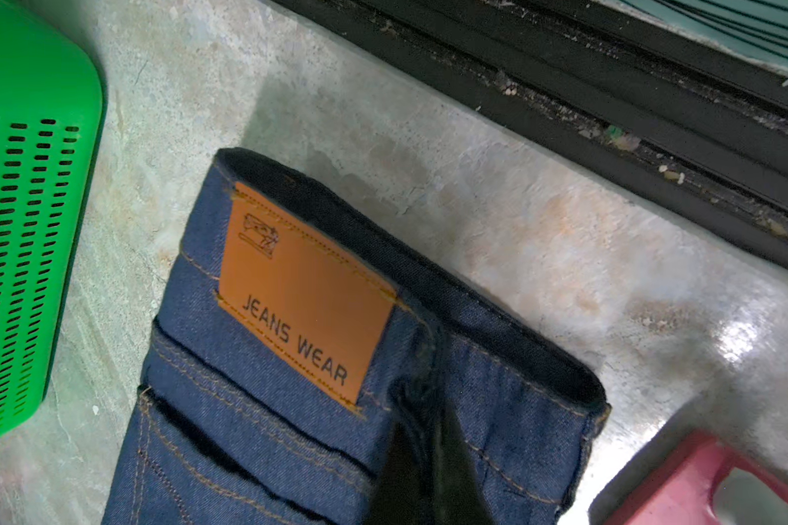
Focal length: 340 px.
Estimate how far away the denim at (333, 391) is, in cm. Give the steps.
True size ≈ 20.1 cm
Opposite edges: (152, 329), (580, 475)
Size in the image = √((580 - 152)² + (475 - 329)²) = 452 px
Distance from the camera = focal length · true size / size in the image = 340 · 20.1 / 452 = 15.1 cm
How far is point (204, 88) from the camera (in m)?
0.192
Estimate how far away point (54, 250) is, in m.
0.233
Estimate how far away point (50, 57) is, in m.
0.194
